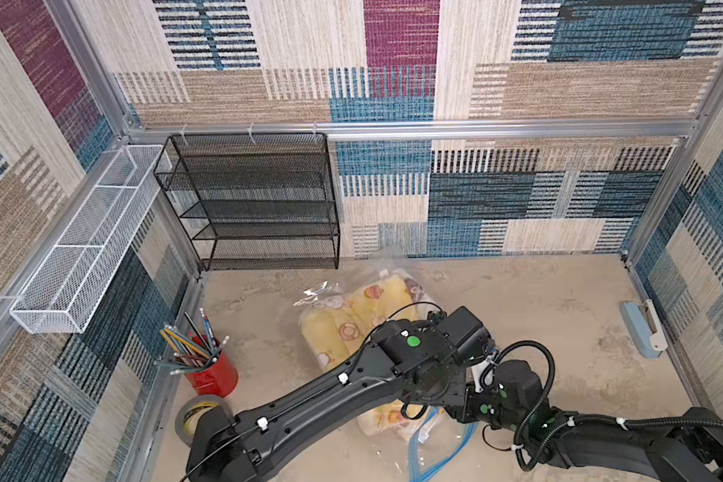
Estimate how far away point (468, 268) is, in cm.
122.1
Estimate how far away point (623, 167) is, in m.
1.058
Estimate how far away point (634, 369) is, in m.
1.018
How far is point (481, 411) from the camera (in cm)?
78.6
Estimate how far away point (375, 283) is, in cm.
106.8
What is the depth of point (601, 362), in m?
1.026
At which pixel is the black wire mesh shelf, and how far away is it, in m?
(239, 198), 1.115 m
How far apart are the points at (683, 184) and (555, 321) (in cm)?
42.1
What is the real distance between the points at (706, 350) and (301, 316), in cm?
89.6
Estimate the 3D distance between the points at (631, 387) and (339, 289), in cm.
68.9
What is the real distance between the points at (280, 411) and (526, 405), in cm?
39.3
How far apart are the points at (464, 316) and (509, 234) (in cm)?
68.1
